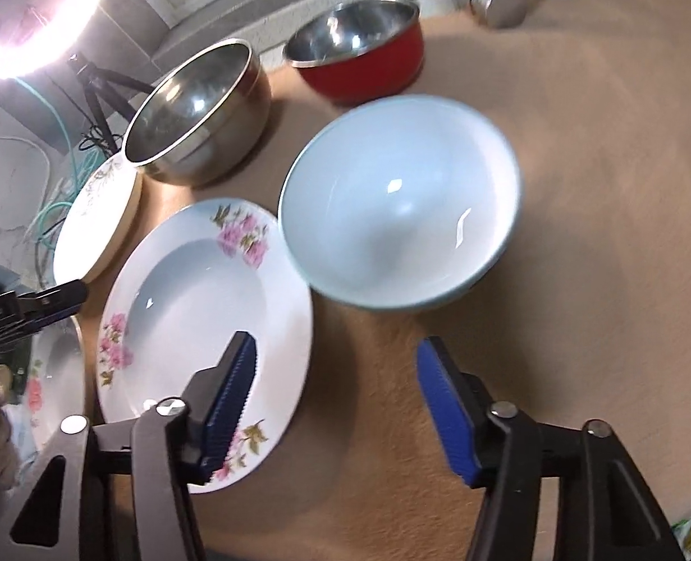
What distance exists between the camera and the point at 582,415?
13.1 cm

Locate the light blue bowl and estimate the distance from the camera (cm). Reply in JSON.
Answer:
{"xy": [400, 206], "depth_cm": 18.6}

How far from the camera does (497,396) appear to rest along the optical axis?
0.150 m

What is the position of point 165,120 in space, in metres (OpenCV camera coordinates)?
(-0.172, -0.150, 0.272)

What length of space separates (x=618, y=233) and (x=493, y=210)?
0.091 m

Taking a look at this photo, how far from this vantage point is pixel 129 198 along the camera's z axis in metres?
0.281

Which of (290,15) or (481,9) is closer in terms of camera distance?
(481,9)

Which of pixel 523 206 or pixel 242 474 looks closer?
pixel 242 474

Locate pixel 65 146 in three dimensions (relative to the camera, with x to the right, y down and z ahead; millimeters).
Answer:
(-595, -273, 516)

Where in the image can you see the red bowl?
(359, 46)

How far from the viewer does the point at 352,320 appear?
0.621 feet

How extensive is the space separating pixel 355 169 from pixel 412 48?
109 mm

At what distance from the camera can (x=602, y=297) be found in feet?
0.472

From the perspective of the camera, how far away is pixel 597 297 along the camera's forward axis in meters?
0.145

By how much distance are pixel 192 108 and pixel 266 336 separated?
9.26 inches

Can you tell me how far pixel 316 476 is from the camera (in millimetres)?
165

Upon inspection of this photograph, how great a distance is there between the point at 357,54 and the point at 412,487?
0.814 ft

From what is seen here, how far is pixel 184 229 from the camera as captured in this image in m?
0.240

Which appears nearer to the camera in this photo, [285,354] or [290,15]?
[285,354]
